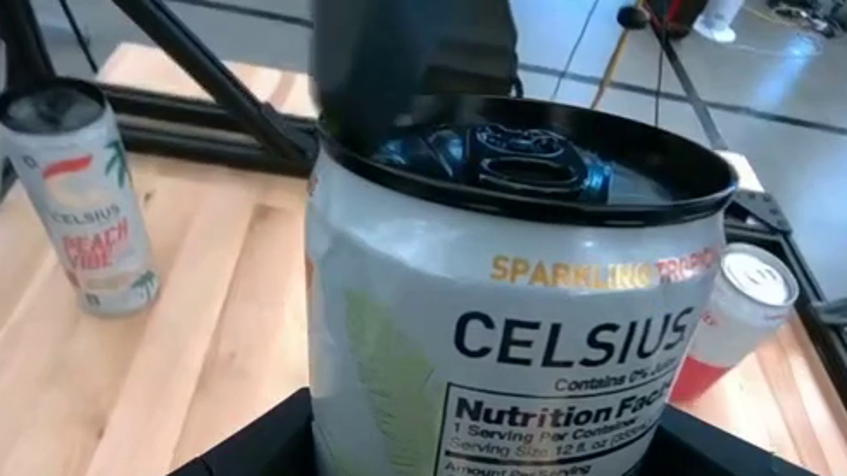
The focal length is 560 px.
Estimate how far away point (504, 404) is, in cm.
6.5
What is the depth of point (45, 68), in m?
0.453
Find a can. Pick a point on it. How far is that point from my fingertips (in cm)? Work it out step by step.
Where the fingertips would meet: pixel (473, 407), depth ≈ 10.9 cm
Can: pixel (66, 150), depth ≈ 29.5 cm
Forward = object depth - fingertip depth = 29.5 - 10.9 = 18.6 cm
Right of the fingertips ≈ -19.9 cm
Down from the fingertips ≈ -10.5 cm
Total distance = √(forward² + right² + down²) = √(18.6² + (-19.9)² + (-10.5)²) = 29.2 cm
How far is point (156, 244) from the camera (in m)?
0.447
